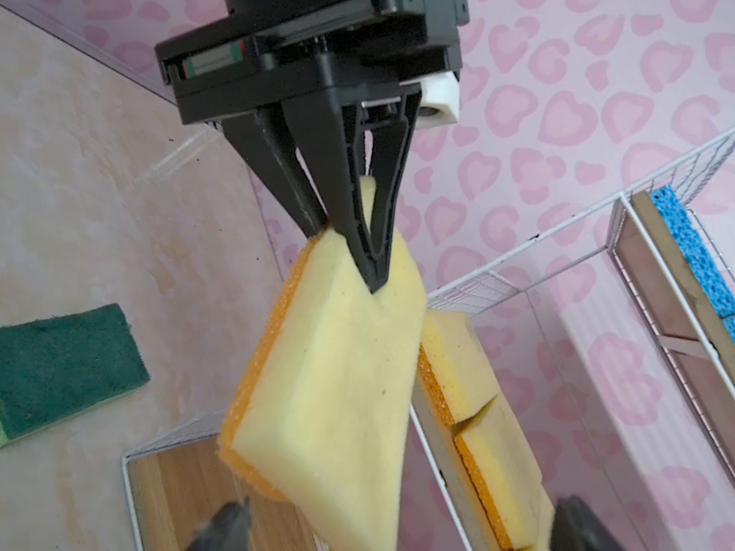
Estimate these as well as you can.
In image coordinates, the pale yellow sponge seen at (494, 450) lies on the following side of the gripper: right.
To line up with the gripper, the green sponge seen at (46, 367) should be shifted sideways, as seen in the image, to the right.
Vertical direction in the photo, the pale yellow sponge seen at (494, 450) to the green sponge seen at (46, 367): up.
